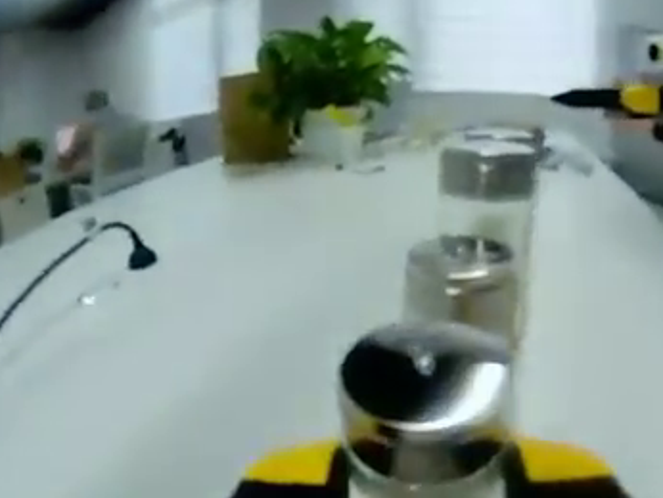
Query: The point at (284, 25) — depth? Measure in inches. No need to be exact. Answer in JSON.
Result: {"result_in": 107}
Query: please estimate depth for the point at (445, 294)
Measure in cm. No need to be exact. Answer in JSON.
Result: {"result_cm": 14}
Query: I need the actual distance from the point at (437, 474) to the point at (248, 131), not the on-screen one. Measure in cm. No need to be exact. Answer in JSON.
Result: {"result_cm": 107}
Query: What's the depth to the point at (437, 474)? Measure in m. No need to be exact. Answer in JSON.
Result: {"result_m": 0.08}
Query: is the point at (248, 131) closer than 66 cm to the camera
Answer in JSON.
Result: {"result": false}
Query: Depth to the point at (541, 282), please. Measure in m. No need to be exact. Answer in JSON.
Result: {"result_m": 0.30}
